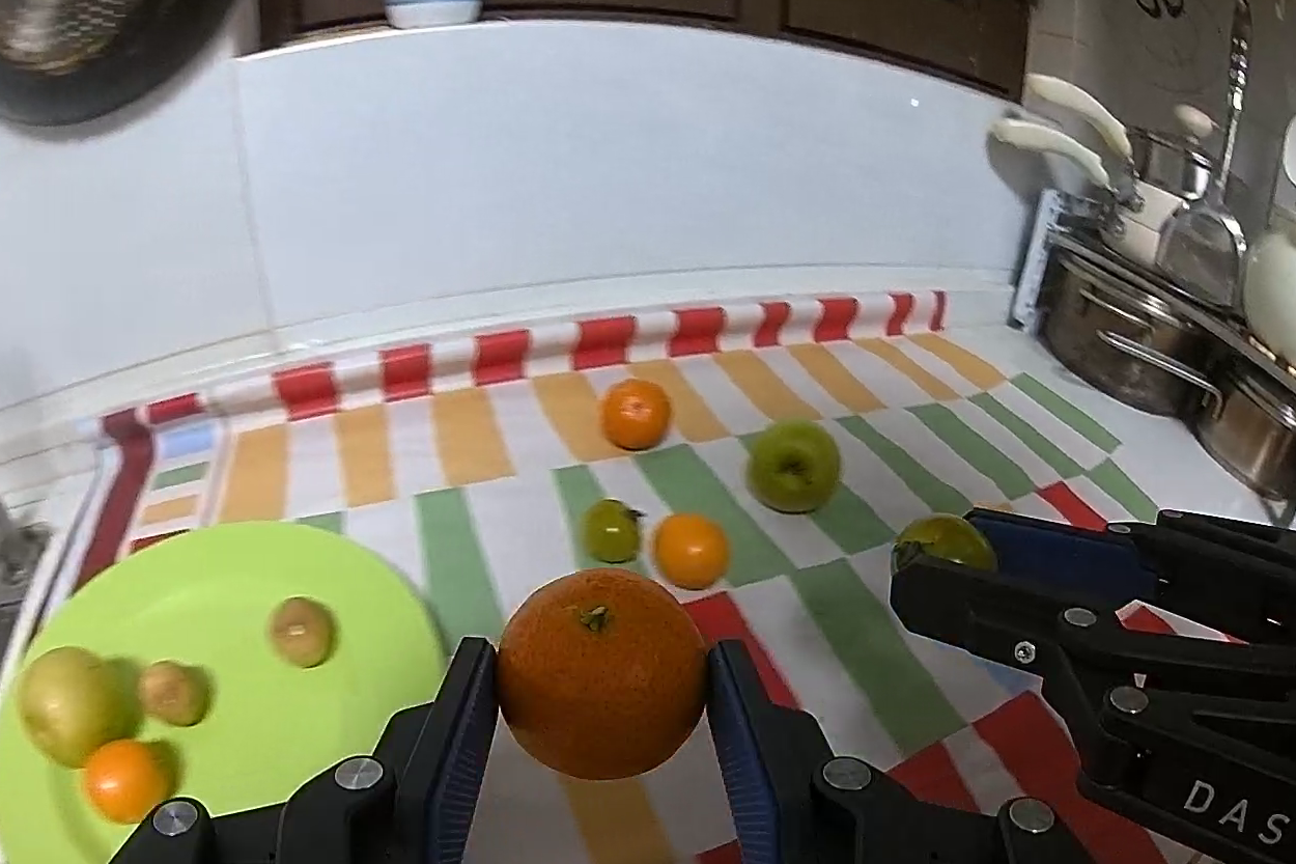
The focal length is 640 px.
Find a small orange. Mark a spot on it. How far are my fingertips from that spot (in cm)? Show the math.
Where the fingertips would meet: pixel (600, 658), depth ≈ 13.1 cm
Small orange: pixel (692, 548), depth ≈ 27.7 cm
Forward = object depth − fingertip depth = 27.7 − 13.1 = 14.6 cm
Right of the fingertips ≈ 4.0 cm
Down from the fingertips ≈ -1.0 cm
Total distance = √(forward² + right² + down²) = √(14.6² + 4.0² + (-1.0)²) = 15.2 cm
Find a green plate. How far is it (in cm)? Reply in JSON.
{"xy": [196, 600], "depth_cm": 26.0}
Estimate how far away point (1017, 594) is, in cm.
11.3
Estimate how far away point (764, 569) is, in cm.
29.9
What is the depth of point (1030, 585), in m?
0.112
